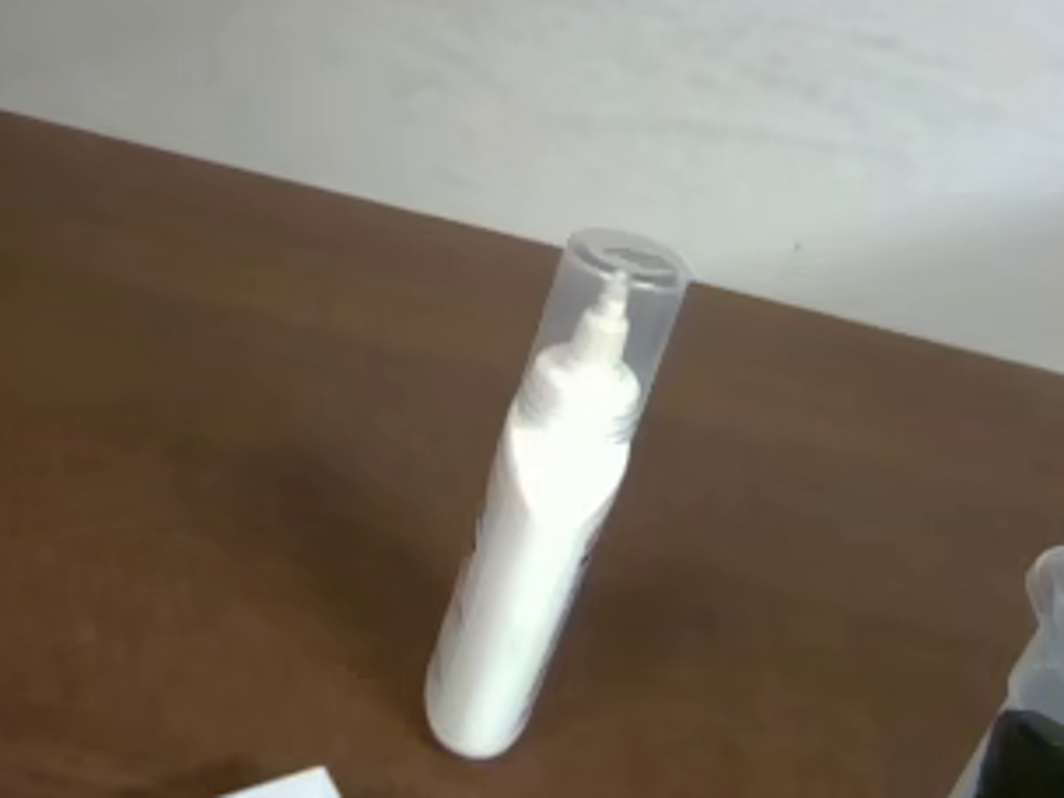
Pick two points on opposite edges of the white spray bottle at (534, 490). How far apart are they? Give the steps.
Physical span ≈ 2.8 cm
Edge pixels: (491, 476), (604, 514)
Span in the image = √((604 - 491)² + (514 - 476)²) = 119 px
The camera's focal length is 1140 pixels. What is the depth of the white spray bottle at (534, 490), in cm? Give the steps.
Depth = focal length × physical span / span in the image = 1140 × 2.8 / 119 = 26.8 cm
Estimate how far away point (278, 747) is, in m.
0.301
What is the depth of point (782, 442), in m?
0.501
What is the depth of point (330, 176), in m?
0.632
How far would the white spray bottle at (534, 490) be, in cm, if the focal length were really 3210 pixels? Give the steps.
Depth = focal length × physical span / span in the image = 3210 × 2.8 / 119 = 75.5 cm
